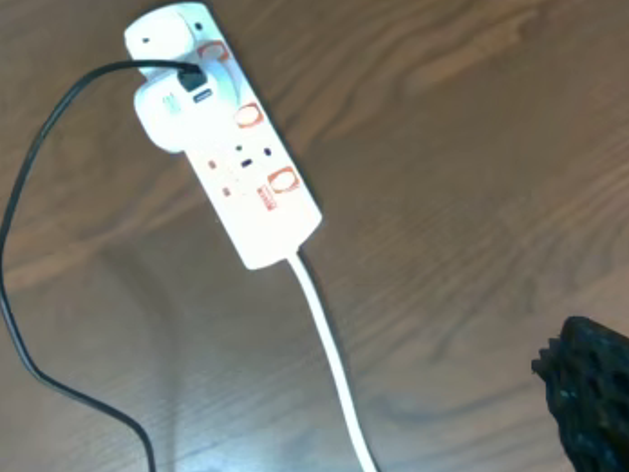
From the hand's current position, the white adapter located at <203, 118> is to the left.
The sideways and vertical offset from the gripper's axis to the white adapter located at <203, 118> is 0.025m to the left and 0.060m down.
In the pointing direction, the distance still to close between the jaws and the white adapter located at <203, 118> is 0.305m.
